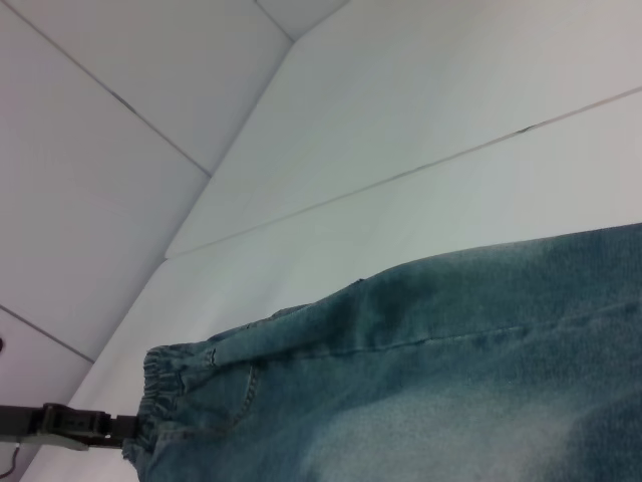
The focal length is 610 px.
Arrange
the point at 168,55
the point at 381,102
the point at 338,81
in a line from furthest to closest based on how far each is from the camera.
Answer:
1. the point at 168,55
2. the point at 338,81
3. the point at 381,102

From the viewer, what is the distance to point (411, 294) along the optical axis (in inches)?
16.27

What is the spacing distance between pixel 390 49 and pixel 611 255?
0.576 metres

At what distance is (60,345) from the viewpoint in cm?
93.3

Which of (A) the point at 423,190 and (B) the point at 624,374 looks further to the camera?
(A) the point at 423,190

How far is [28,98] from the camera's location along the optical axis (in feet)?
3.132

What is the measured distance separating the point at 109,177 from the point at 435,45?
1.893 feet

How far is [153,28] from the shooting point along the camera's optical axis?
1100 mm

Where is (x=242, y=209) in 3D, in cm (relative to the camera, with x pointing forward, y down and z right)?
(88.5, -5.0, -12.4)

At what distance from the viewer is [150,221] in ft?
3.420

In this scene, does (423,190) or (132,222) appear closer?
(423,190)

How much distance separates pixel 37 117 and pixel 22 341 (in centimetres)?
34.5

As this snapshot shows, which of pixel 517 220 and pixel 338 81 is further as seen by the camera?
pixel 338 81

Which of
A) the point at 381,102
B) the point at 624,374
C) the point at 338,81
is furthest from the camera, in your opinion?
the point at 338,81

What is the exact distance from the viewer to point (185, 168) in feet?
3.589

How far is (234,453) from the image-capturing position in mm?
462

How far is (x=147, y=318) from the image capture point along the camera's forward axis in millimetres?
890

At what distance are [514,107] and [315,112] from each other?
430 mm

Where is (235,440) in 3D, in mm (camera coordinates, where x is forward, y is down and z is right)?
(471, 151, -71)

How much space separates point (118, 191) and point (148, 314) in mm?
242

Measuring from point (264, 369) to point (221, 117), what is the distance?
746 mm

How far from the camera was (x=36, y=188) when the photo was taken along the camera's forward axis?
0.940 m

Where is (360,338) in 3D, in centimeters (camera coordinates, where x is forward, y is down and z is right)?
(44.1, 6.9, 2.4)
